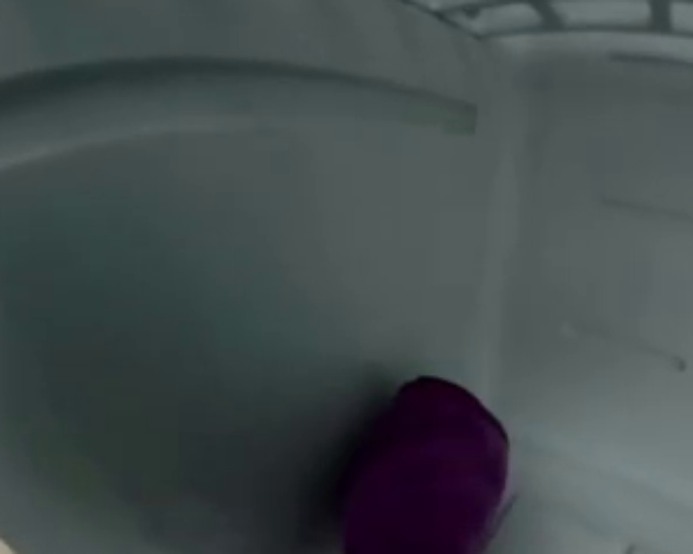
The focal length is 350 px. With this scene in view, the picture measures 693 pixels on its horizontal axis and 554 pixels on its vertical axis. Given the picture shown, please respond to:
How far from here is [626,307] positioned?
0.122 meters

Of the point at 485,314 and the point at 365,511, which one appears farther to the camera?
the point at 485,314

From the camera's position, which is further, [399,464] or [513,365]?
[513,365]

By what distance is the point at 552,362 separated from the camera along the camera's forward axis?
0.148 m

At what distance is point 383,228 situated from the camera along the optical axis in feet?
0.383

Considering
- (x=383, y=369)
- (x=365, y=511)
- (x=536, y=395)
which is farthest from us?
(x=536, y=395)

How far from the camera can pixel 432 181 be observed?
0.417 ft

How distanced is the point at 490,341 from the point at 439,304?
0.051 meters

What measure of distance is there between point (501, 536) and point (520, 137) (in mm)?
178

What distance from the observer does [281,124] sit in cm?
9.1

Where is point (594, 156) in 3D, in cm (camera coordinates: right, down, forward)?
(9.6, -5.5, 12.5)

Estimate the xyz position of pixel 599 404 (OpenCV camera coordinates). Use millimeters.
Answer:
(120, 54, 133)

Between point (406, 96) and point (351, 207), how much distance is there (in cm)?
4.2

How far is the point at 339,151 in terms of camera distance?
10.3cm

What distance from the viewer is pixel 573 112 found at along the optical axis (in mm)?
128

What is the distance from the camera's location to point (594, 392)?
134mm

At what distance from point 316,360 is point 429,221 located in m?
0.065

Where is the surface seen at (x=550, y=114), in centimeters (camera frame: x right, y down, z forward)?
(8.0, -7.3, 13.5)

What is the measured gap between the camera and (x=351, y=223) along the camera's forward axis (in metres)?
0.108

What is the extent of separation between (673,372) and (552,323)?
0.059 m

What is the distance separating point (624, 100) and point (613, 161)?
0.081ft

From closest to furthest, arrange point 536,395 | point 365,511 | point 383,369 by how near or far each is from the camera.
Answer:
point 365,511 → point 383,369 → point 536,395

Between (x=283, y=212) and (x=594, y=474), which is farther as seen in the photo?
(x=594, y=474)
